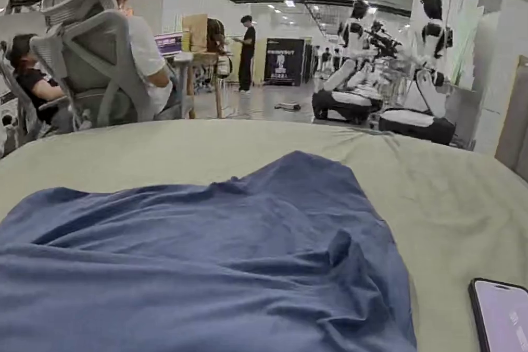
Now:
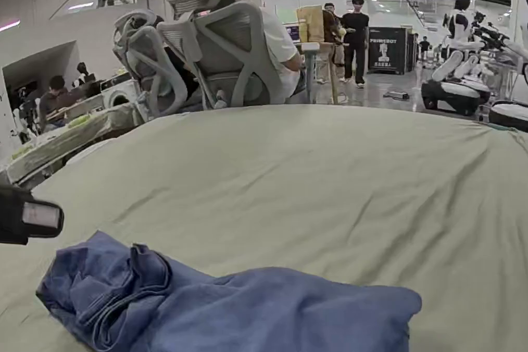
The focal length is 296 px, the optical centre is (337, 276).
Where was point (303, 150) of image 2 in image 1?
[133, 177]
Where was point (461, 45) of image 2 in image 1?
[354, 53]
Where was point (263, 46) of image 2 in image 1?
[129, 59]
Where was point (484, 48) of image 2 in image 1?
[377, 56]
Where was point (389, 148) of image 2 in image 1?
[228, 166]
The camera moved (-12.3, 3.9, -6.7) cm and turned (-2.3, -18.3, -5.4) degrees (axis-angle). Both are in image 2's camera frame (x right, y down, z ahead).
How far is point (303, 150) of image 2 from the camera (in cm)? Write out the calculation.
Match in image 1: (133, 177)
Lens distortion: too large to triangulate
Depth by eye: about 57.7 cm
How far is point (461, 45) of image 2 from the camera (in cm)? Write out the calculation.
Match in image 1: (354, 53)
Lens distortion: too large to triangulate
Depth by eye: about 244.9 cm
